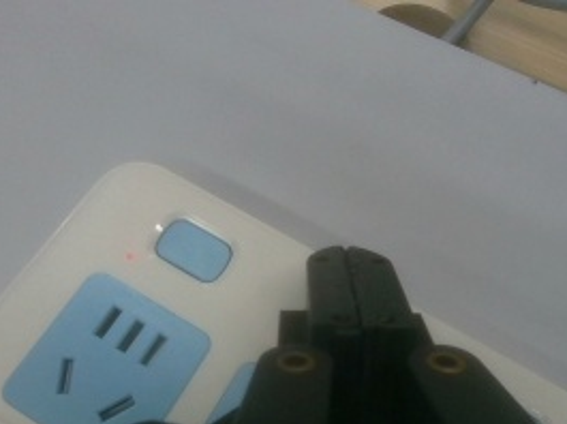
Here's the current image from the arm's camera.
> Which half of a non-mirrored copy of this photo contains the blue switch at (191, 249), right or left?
Left
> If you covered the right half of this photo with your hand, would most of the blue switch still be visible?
Yes
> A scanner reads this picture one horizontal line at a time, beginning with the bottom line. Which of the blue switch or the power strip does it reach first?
The power strip
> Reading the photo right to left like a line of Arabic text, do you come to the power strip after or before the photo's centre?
After
